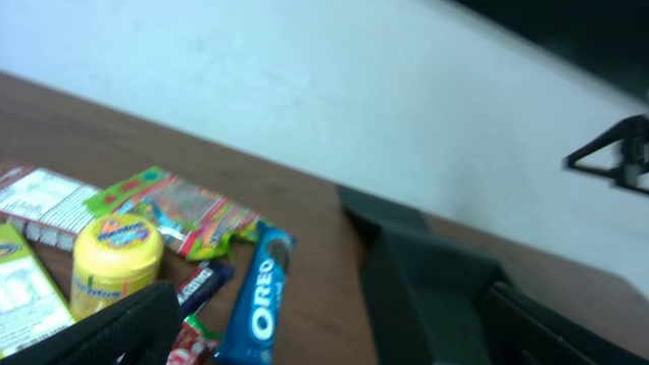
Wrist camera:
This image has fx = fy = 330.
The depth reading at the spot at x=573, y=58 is 590 mm.
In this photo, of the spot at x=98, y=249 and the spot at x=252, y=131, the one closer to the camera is the spot at x=98, y=249.
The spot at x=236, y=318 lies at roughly 289 mm from the camera.
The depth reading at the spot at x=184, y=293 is 296 mm.
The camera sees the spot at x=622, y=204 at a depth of 785 mm.
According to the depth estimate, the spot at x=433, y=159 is 690 mm from the camera.
